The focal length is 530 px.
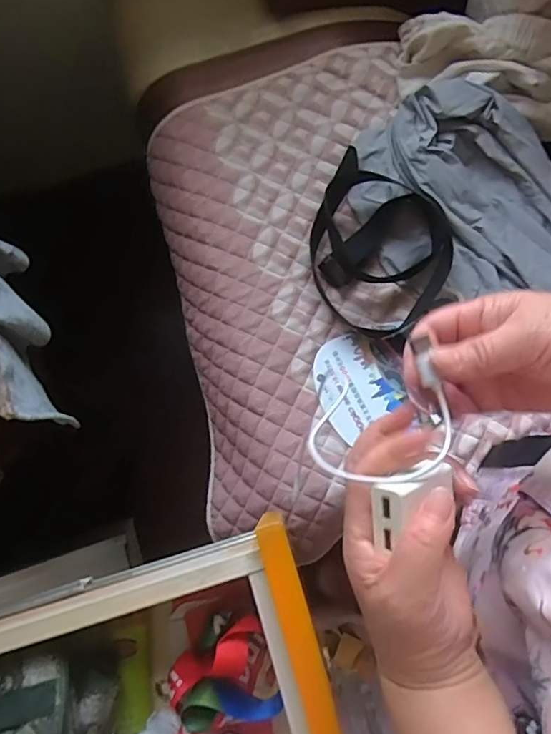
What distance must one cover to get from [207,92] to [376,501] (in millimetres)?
766

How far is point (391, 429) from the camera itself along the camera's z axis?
0.30m

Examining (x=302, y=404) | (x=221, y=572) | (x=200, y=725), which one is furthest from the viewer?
(x=302, y=404)

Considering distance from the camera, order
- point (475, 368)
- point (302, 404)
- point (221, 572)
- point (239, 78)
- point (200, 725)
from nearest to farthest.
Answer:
point (475, 368) < point (221, 572) < point (200, 725) < point (302, 404) < point (239, 78)

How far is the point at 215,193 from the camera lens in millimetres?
765

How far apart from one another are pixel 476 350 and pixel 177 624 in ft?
1.31

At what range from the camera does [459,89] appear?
71.2 centimetres

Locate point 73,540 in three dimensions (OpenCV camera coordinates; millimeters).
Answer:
(-456, 392, 1200)

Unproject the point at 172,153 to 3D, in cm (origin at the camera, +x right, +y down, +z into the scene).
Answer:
(-15.1, -31.5, 79.2)

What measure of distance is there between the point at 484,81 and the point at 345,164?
0.22m

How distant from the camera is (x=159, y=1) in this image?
84.8 cm

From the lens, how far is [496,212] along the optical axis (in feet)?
2.40

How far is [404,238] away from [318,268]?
12.5 cm

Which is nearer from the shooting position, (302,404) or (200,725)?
(200,725)

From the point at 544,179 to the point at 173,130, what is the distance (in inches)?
21.06

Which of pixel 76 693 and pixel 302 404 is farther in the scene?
pixel 302 404

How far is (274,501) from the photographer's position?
2.263ft

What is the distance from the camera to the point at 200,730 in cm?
47.2

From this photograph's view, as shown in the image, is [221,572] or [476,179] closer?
[221,572]

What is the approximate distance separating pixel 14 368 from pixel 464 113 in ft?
2.17

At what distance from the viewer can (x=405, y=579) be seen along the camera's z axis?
24.5 centimetres

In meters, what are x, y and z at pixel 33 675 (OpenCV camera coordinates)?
(-0.194, 0.248, 0.426)

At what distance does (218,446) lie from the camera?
77.0 centimetres
